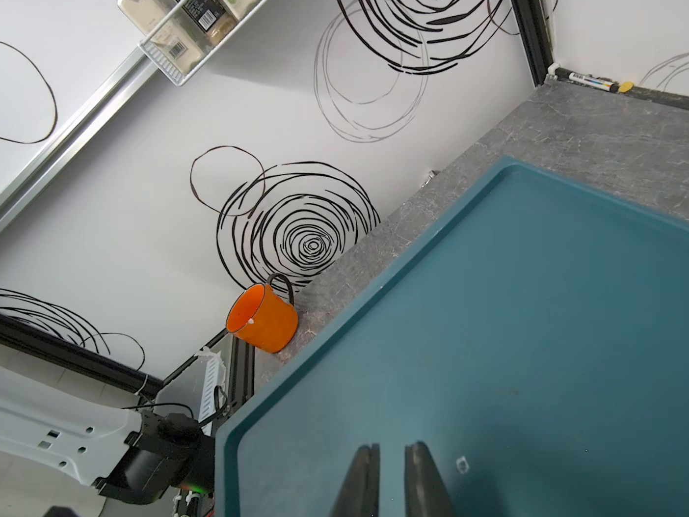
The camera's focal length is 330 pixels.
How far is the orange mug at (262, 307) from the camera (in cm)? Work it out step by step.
True size ~ 11.2 cm
Edge pixels: (240, 295), (297, 327)
Size in the image = sqrt((297 - 240)**2 + (327 - 295)**2) = 65 px
Depth = focal length * true size / size in the image = 330 * 11.2 / 65 = 56.9 cm
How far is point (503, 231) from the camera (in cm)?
14.8
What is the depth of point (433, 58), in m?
0.563
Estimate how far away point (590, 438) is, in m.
0.093
